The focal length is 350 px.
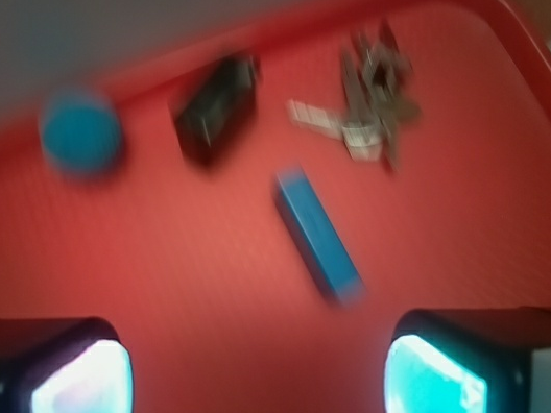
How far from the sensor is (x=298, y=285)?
0.18 meters

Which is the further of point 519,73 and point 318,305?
point 519,73

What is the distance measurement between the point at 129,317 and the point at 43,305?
0.157 ft

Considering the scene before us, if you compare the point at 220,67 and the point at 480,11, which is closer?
the point at 220,67

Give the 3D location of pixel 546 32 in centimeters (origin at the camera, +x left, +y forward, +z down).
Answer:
(-17.6, 21.4, -11.2)

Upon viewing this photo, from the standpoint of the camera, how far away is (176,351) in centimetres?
17.0

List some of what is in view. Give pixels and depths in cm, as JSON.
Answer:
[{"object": "small matte black box", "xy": [214, 108], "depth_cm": 15.7}]

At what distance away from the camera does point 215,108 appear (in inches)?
6.18

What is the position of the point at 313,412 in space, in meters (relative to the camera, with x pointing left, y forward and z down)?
(-0.020, 0.169, 0.104)

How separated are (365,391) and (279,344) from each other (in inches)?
1.99

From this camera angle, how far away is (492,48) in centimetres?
22.7

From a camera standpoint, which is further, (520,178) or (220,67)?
(520,178)

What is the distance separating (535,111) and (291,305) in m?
0.20

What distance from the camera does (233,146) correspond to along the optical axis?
196 millimetres

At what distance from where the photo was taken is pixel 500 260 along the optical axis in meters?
0.20

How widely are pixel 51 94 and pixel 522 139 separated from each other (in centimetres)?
28.8

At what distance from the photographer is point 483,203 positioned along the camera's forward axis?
202mm

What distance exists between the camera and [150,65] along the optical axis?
19.2 cm
